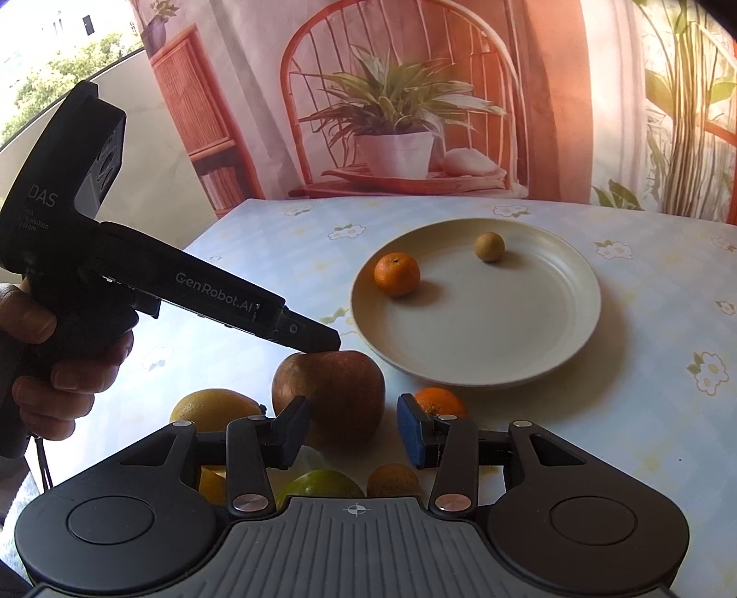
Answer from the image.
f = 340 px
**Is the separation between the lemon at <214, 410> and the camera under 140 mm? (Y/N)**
N

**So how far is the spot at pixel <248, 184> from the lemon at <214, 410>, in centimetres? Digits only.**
64.1

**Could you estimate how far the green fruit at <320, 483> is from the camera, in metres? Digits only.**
0.154

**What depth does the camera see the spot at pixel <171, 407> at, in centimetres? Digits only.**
26.7

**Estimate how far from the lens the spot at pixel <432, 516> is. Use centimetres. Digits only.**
5.5

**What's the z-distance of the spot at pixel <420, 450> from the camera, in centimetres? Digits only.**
9.3

